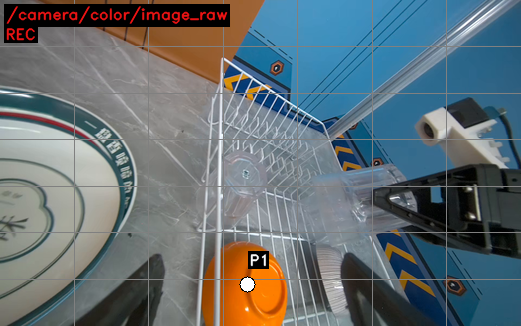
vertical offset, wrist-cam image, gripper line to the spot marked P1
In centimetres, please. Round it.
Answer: down by 12
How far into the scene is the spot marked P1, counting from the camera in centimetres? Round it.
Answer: 20
